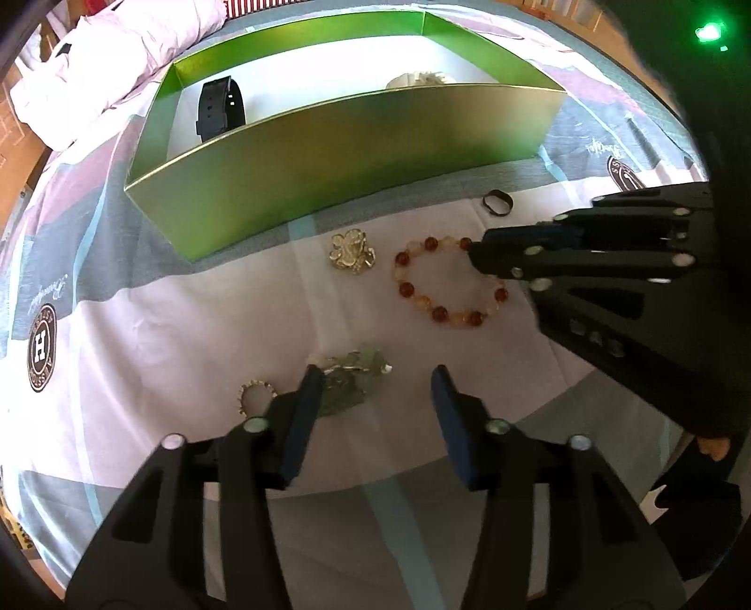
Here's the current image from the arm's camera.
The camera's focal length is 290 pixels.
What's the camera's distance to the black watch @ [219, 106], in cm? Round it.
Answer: 13 centimetres
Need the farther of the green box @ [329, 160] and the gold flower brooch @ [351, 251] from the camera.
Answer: The gold flower brooch
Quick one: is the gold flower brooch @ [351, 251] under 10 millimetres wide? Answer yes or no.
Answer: No
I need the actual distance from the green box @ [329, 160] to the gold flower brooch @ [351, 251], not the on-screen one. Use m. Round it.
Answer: 0.05 metres
